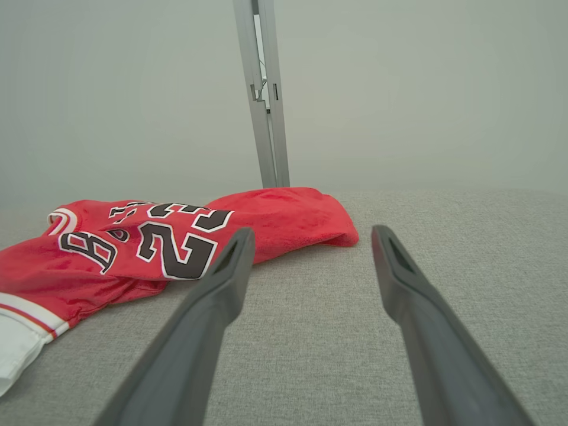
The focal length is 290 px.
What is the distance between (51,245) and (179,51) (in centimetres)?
54.6

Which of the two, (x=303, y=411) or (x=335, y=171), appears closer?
(x=303, y=411)

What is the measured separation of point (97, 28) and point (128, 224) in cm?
63.0

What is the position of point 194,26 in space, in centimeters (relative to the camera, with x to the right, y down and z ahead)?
(-19.2, -40.3, 63.5)

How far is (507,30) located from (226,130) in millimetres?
642

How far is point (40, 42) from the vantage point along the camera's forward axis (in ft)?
2.30

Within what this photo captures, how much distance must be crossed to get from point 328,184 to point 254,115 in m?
0.25

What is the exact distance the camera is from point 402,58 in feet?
1.97

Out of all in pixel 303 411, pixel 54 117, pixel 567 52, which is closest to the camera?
pixel 303 411

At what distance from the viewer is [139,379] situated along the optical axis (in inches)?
2.26

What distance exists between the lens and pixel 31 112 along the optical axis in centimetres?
79.7

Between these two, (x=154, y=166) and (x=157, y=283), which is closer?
(x=157, y=283)

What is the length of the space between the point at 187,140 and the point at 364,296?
2.145 ft

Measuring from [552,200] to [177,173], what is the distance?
2.649ft

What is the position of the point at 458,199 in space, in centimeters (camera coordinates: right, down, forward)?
(25.6, -2.0, 41.2)

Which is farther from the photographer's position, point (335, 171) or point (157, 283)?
point (335, 171)

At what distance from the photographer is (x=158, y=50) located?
671 mm

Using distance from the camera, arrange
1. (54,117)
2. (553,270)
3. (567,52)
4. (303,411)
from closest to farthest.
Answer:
(303,411) → (553,270) → (567,52) → (54,117)

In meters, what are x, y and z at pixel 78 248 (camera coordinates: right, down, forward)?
(-0.196, 0.034, 0.289)

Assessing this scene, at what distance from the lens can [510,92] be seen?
0.59 m

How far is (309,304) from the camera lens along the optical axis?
260 mm

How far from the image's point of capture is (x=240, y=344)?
0.771 ft

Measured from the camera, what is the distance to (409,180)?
28.56 inches
